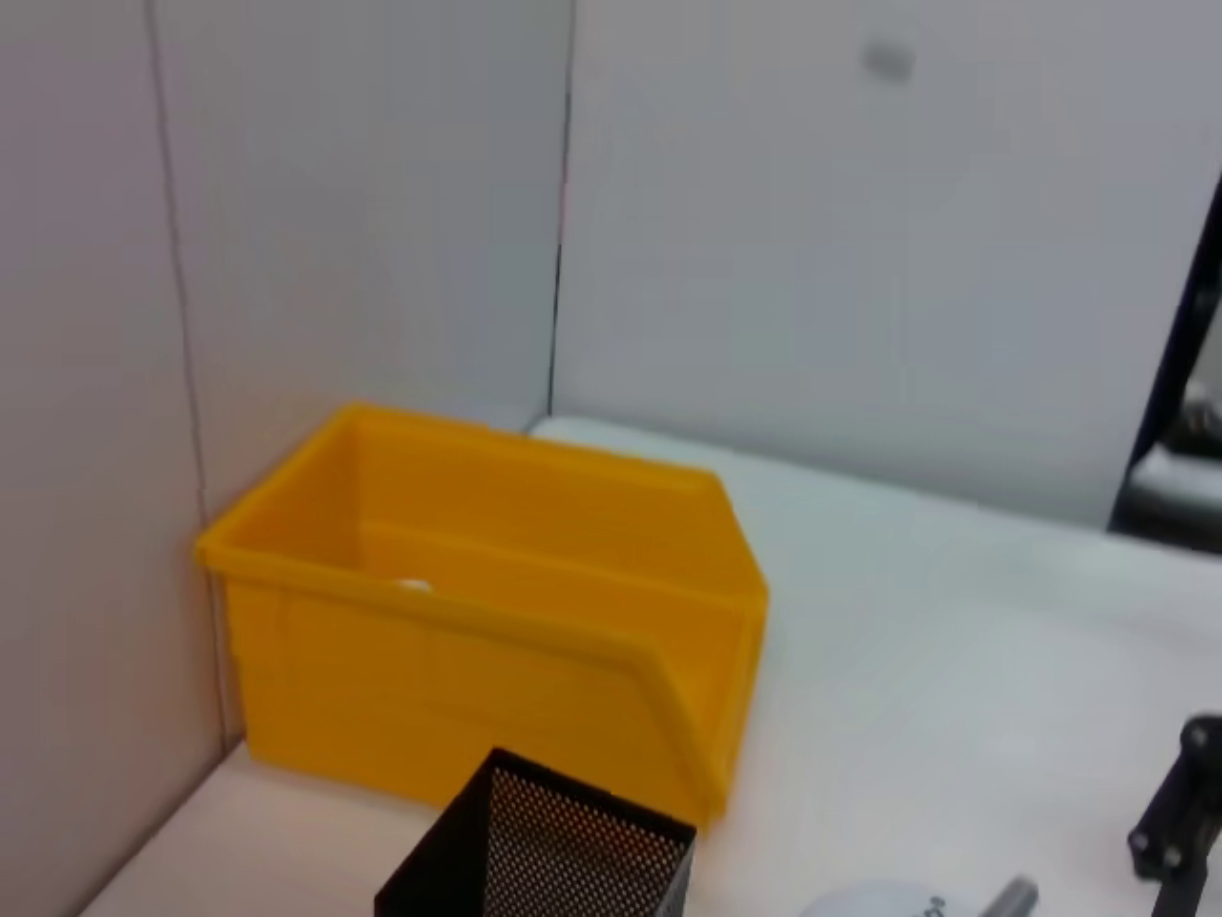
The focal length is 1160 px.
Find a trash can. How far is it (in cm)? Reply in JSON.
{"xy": [478, 631], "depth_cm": 43.7}
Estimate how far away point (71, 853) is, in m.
0.432
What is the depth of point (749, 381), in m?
0.821
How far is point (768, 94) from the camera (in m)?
0.731
